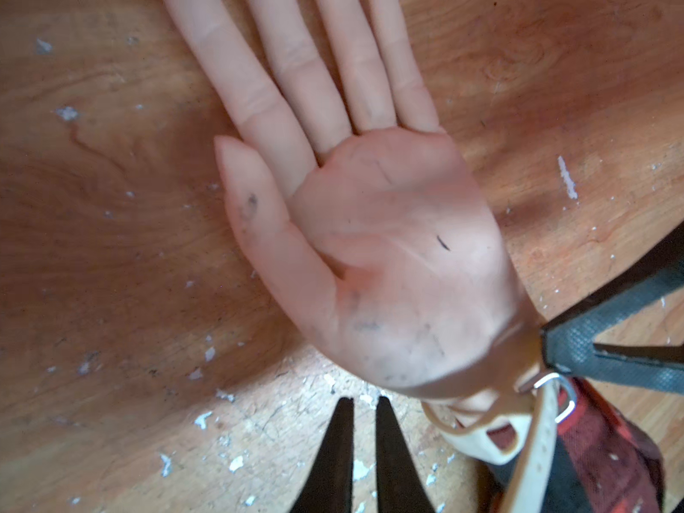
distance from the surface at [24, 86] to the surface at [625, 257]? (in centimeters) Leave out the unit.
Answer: 31.1
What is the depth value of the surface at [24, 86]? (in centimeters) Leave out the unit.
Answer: 9.0
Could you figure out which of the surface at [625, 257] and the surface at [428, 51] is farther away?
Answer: surface at [625, 257]
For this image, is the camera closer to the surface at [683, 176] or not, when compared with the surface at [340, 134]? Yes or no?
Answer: no
